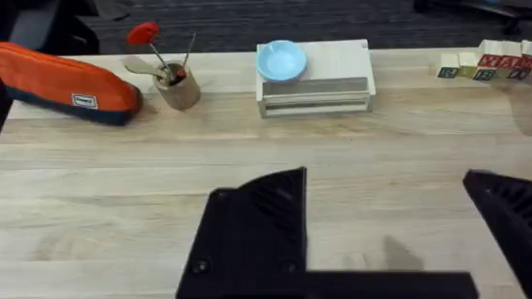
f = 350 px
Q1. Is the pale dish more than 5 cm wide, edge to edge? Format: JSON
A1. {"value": true}

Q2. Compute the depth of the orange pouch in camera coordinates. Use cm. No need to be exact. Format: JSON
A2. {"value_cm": 54}

